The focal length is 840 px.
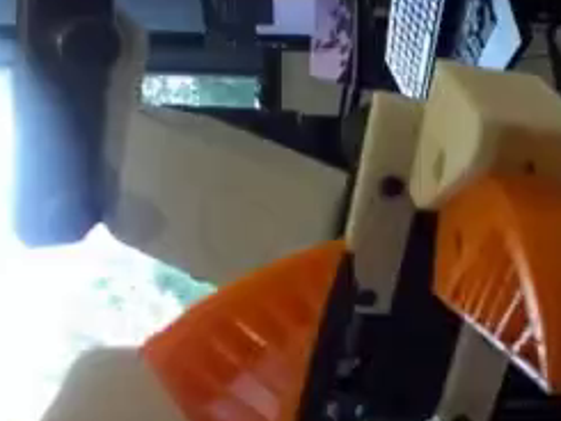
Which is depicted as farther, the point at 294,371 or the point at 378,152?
the point at 378,152

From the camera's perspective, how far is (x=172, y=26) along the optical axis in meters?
3.436

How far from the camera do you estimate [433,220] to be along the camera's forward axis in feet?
0.820

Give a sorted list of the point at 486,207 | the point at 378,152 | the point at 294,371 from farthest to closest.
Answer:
the point at 378,152 → the point at 486,207 → the point at 294,371

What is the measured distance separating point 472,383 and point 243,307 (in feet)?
0.488

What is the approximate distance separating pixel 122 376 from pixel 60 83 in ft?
0.625

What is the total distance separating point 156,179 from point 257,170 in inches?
1.59

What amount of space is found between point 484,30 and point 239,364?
75.5 centimetres

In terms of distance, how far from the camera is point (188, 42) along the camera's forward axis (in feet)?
10.872

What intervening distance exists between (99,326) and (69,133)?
11.006 ft

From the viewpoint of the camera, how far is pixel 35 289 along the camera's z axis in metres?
3.544

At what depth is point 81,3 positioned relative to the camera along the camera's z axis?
0.304m

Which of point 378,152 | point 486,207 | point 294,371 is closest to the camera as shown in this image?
point 294,371

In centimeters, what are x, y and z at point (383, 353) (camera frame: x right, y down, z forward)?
(3.4, 4.8, 27.8)

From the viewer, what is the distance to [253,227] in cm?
30.5

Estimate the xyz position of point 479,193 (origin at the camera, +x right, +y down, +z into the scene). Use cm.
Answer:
(4.4, -0.4, 18.4)

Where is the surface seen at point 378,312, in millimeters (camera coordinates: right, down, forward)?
(32, 33, 270)

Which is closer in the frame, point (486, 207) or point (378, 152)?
point (486, 207)

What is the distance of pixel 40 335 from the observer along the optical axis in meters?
3.505

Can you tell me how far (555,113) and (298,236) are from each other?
0.418 ft

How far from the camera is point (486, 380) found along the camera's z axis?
278 mm

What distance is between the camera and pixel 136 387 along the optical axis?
13.6cm
